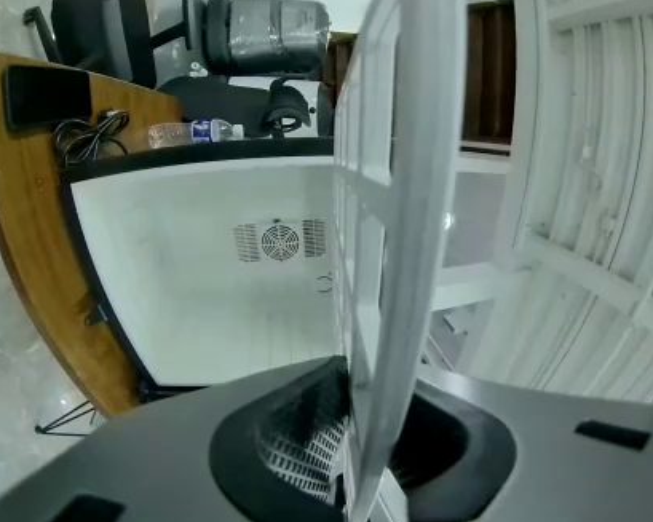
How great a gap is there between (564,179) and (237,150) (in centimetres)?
194.2

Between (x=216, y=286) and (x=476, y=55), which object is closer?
(x=216, y=286)

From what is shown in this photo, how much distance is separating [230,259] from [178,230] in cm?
12.6

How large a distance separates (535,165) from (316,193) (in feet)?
5.266

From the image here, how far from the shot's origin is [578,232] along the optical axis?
3.551 feet

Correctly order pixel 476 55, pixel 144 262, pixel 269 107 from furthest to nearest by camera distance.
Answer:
pixel 476 55
pixel 269 107
pixel 144 262

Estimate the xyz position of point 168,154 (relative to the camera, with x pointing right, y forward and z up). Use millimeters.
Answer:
(-190, 247, 122)

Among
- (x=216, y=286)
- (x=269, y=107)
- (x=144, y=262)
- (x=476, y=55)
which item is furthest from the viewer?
(x=476, y=55)

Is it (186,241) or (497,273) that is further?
(497,273)

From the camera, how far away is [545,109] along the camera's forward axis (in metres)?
0.982

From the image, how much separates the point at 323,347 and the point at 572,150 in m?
1.891

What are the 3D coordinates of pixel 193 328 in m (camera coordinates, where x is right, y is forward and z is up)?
(-0.298, 0.509, -0.152)

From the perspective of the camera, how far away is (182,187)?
426 millimetres

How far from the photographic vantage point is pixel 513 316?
1.743 meters

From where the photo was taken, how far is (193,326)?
512mm

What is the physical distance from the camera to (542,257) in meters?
1.283

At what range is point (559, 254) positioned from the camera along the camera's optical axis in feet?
3.811

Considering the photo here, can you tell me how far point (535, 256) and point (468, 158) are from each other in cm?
86.2

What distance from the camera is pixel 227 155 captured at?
0.255 meters

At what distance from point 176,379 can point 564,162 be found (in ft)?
7.118

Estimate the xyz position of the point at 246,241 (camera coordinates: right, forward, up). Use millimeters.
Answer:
(-171, 506, 40)

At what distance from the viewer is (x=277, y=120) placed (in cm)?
79.0
